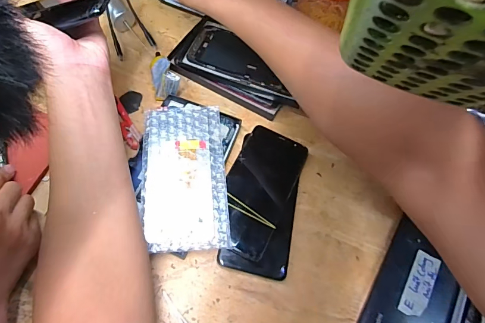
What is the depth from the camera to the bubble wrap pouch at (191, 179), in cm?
38.1
